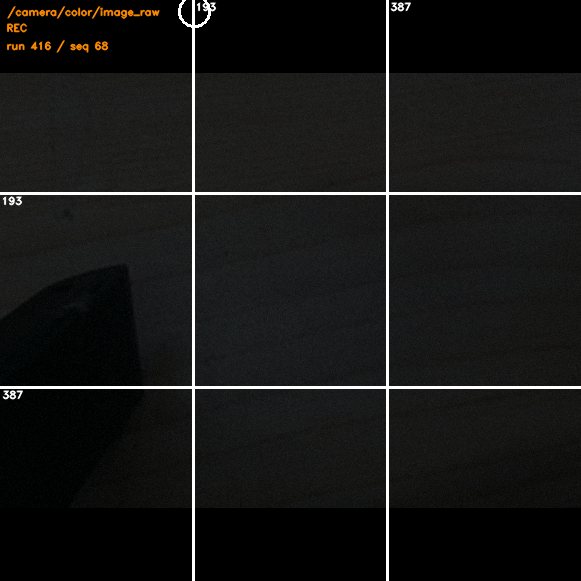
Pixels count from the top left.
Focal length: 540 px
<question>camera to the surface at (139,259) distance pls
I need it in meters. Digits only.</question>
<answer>0.14</answer>
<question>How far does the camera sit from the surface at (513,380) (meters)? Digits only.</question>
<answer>0.12</answer>
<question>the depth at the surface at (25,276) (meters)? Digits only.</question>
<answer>0.14</answer>
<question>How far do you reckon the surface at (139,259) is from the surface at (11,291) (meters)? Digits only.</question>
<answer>0.03</answer>
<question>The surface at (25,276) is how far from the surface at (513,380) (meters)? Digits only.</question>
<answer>0.12</answer>
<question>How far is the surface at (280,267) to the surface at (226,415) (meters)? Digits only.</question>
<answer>0.04</answer>
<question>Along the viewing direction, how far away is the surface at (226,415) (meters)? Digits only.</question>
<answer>0.13</answer>
